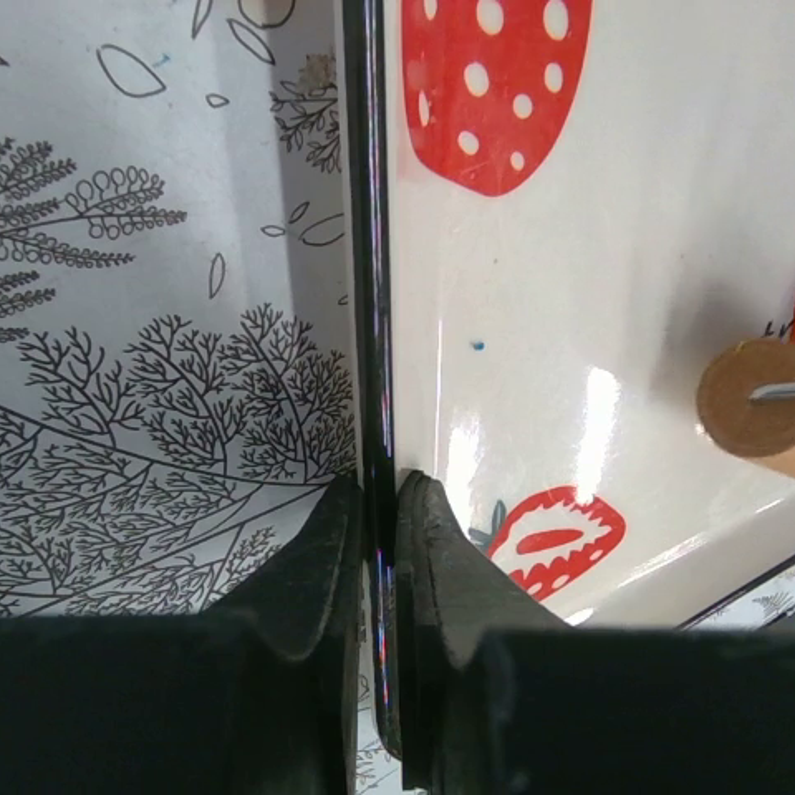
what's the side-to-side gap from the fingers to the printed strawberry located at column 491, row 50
1.7 cm to the right.

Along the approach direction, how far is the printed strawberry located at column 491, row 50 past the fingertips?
3.8 cm.

